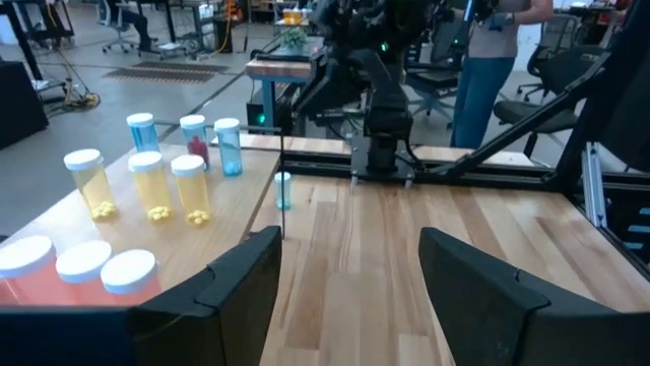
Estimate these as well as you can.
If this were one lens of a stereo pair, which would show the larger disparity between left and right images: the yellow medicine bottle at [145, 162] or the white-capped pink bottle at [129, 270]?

The white-capped pink bottle.

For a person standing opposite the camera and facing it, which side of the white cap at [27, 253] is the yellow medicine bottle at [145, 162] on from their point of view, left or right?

Left.

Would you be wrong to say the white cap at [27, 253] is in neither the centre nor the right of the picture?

No.

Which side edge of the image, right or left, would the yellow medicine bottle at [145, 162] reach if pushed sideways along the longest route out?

Right.

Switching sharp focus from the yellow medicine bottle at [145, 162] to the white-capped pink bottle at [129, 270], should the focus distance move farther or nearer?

Nearer.

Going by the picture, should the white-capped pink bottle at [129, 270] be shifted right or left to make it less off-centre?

Right.

